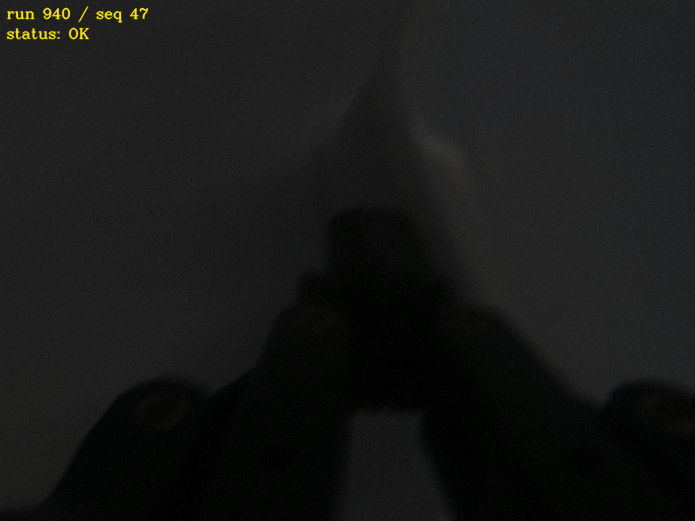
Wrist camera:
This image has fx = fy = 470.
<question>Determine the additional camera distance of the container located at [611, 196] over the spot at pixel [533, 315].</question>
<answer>3.5 cm</answer>
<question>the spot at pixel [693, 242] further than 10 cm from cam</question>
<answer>yes</answer>
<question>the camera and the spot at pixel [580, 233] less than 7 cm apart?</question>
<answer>no</answer>
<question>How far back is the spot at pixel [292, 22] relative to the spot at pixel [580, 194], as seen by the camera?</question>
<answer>4.6 cm</answer>
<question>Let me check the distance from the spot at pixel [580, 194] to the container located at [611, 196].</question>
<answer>1.7 cm</answer>
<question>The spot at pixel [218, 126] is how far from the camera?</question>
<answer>17.8 cm</answer>
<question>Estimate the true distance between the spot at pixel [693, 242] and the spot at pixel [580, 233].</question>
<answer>6.1 cm</answer>
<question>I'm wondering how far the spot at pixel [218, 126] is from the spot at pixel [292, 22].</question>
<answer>5.8 cm</answer>
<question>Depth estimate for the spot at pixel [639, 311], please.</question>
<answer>16.0 cm</answer>
